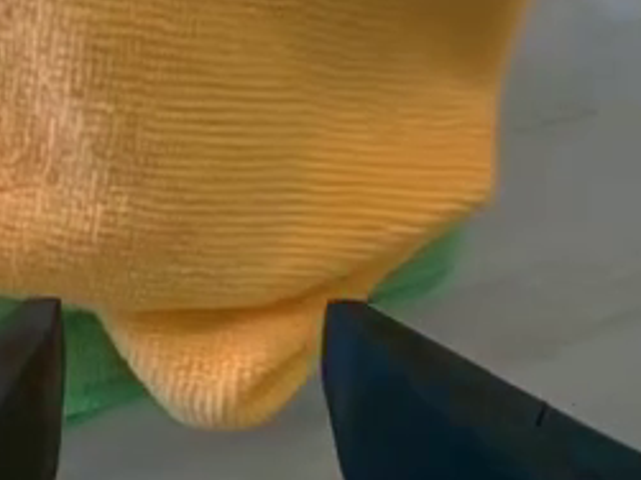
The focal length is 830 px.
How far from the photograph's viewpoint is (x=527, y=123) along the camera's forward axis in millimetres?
198

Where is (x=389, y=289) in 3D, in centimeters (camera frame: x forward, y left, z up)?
(20.0, -1.5, -1.1)

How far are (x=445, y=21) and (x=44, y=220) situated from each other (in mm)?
80

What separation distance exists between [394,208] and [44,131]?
0.222ft

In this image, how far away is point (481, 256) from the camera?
0.206 meters

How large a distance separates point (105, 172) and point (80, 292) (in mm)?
25

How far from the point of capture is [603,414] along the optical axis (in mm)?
222

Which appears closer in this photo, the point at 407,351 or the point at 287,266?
the point at 407,351

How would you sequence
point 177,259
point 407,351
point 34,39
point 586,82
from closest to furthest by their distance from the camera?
1. point 407,351
2. point 34,39
3. point 177,259
4. point 586,82

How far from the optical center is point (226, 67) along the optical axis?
13.7 cm

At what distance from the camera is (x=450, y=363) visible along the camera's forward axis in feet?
0.297

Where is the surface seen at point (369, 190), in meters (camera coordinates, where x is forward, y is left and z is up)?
(0.160, -0.008, 0.009)

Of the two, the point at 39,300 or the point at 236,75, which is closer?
the point at 39,300

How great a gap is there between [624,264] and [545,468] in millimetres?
151

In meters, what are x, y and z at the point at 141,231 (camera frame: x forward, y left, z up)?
(0.142, 0.031, 0.002)

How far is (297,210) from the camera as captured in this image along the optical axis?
0.512 ft

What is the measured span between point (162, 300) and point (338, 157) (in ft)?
0.137

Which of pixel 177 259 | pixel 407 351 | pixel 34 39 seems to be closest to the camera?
pixel 407 351

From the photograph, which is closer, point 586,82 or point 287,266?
point 287,266

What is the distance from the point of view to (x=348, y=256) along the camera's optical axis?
0.163m

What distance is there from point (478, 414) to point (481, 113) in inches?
3.95

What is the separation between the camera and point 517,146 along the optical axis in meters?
0.199

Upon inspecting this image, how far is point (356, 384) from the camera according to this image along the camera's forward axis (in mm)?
96
